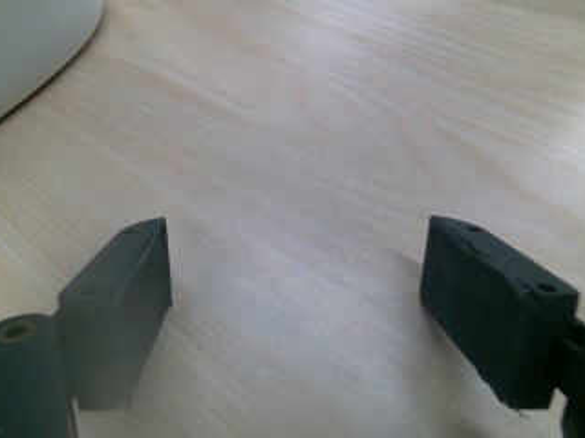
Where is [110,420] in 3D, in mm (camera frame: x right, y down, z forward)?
(-45, 50, 94)

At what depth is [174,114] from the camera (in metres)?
0.148

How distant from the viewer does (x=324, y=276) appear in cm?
11.4

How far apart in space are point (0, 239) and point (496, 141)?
6.56 inches

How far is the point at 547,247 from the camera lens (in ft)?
0.390

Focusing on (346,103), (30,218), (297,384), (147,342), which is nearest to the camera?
(147,342)

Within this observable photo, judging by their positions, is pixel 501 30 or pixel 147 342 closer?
pixel 147 342

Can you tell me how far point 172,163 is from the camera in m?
0.136

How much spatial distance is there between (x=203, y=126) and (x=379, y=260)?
0.079 meters

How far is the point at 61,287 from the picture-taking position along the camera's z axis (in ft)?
0.364

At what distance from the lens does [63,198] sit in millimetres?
129

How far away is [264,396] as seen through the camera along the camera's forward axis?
0.321 feet

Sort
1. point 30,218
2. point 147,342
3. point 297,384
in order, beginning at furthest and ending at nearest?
point 30,218
point 297,384
point 147,342

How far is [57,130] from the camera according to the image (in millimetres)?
145

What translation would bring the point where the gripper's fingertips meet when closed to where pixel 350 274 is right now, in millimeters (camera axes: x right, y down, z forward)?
(16, 9, 2)

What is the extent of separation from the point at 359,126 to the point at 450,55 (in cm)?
5.3

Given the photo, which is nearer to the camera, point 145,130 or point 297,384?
point 297,384

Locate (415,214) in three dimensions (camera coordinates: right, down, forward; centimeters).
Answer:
(3.7, -0.1, 12.4)

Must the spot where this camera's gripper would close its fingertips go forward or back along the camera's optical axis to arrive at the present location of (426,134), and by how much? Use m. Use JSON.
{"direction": "forward", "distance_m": 0.028}

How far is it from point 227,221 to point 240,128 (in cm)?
3.9

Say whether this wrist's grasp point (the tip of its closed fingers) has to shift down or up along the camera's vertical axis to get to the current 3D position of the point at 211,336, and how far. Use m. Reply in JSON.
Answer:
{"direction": "down", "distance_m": 0.025}

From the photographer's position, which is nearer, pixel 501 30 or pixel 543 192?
pixel 543 192

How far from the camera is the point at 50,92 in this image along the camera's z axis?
15.6cm

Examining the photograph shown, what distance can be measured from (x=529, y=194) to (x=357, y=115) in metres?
0.061

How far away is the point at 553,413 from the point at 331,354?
0.153 ft

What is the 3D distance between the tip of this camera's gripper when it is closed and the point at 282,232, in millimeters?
10

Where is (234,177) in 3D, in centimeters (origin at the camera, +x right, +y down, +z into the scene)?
(-2.0, -1.4, 13.2)
